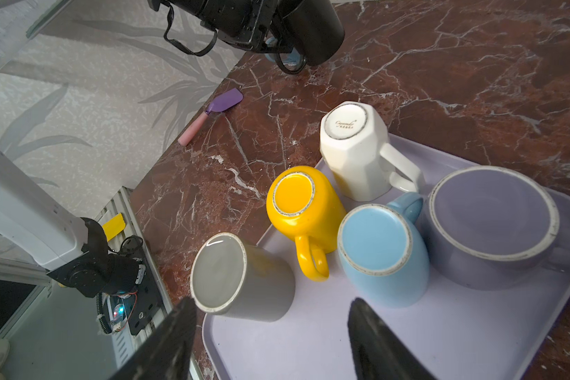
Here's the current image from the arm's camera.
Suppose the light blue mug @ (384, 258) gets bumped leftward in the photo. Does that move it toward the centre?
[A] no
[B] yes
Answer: B
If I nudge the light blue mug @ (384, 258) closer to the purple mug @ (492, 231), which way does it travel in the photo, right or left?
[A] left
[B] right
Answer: B
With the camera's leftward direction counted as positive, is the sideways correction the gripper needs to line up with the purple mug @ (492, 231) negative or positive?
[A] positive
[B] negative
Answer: B
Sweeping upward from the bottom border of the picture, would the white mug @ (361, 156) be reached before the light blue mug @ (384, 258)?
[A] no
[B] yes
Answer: A
